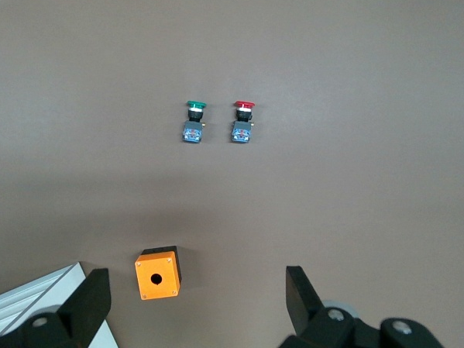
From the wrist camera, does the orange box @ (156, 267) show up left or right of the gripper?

left

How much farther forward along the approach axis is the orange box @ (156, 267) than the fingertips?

about 38.9 cm

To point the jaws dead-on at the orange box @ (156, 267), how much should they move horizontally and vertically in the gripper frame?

left: 10.2 cm / down: 18.4 cm

